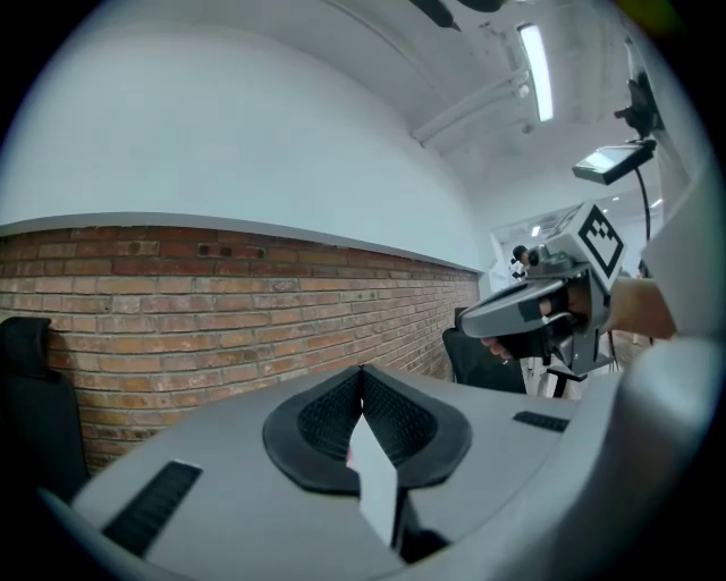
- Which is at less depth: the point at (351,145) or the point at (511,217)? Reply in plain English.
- Looking at the point at (351,145) and the point at (511,217), what sits nearer the lens is the point at (351,145).
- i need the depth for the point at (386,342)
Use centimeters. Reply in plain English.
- Along the camera's viewing axis, the point at (386,342) is 92.1 cm out.
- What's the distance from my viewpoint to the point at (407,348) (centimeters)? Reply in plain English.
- The distance between the lens and the point at (407,348) is 104.6 cm.
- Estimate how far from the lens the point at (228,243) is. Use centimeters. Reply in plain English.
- From where the picture was taken, the point at (228,243) is about 48.7 cm away.
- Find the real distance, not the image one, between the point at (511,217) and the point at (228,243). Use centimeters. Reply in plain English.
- Measured point to point, the point at (511,217) and the point at (228,243) are 367.9 cm apart.
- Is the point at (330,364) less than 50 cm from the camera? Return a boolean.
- false
